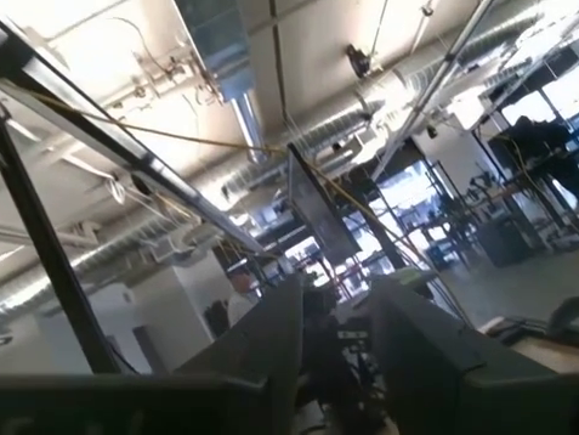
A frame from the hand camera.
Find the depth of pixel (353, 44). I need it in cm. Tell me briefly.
From where the picture was taken, pixel (353, 44) is about 356.5 cm away.

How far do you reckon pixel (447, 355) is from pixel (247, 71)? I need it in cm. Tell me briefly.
Going straight from pixel (447, 355) to pixel (247, 71) covers 266.0 cm.

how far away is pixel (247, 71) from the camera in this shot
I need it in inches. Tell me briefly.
Measured from the camera, pixel (247, 71) is 99.5 in away.

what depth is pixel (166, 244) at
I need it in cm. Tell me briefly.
In this image, the depth of pixel (166, 244) is roughly 497.0 cm.

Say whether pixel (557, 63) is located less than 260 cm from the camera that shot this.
No

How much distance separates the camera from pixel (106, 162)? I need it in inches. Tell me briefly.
From where the picture was taken, pixel (106, 162) is about 144.8 in away.

